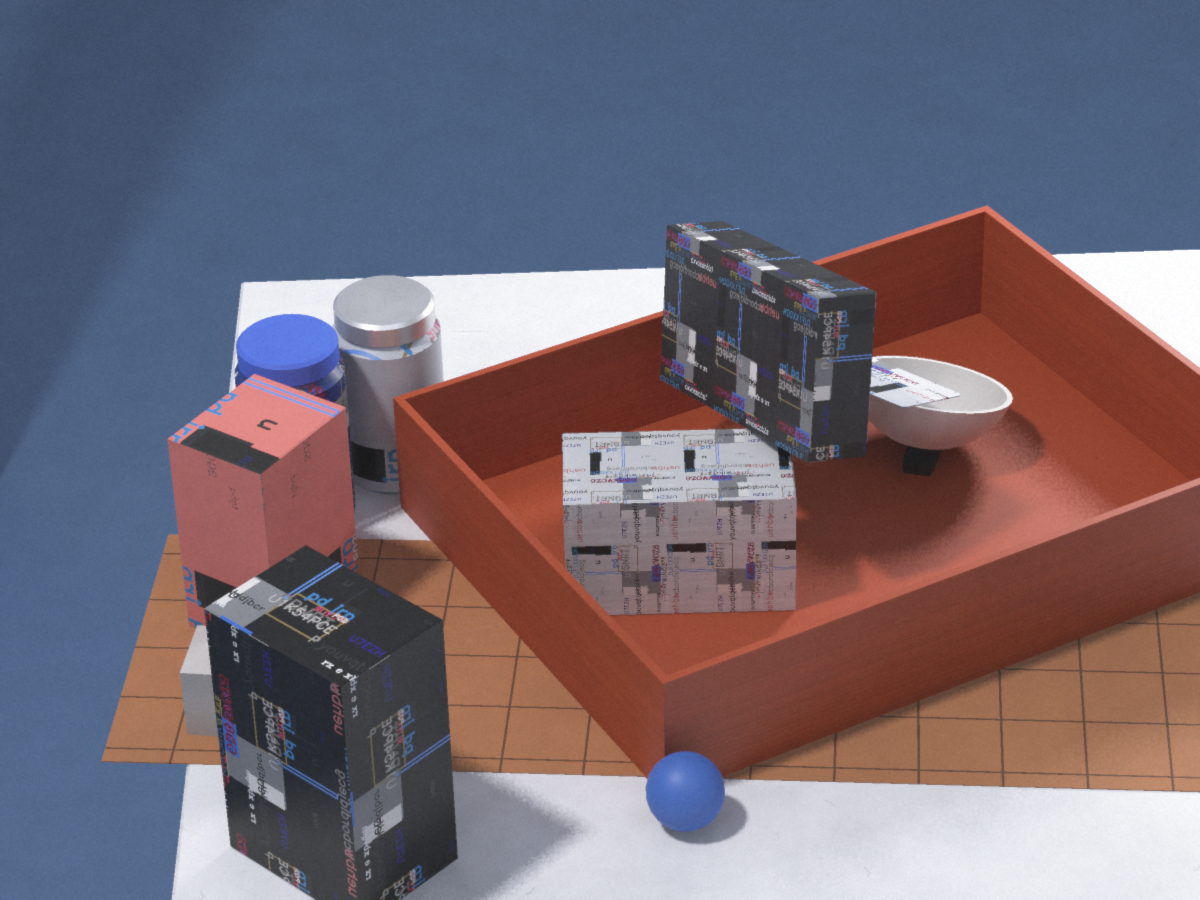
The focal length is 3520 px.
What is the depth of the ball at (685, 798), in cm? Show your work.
Actual size ≈ 3.9 cm
Edges: (685, 751), (685, 830)
Apparent size = 830 − 751 = 79 px
Distance = focal length × actual size / apparent size = 3520 × 3.9 / 79 = 173.8 cm
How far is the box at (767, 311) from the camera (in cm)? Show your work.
Actual size ≈ 10.8 cm
Edges: (760, 435), (772, 244)
Apparent size = √((772 − 760)² + (435 − 244)²) = 191 px
Distance = focal length × actual size / apparent size = 3520 × 10.8 / 191 = 199.0 cm
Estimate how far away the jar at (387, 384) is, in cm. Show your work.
Actual size ≈ 5.5 cm
Edges: (347, 390), (443, 377)
Apparent size = √((443 − 347)² + (390 − 377)²) = 97 px
Distance = focal length × actual size / apparent size = 3520 × 5.5 / 97 = 199.6 cm
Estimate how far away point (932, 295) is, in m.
2.126
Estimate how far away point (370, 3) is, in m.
4.144
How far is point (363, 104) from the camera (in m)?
3.941
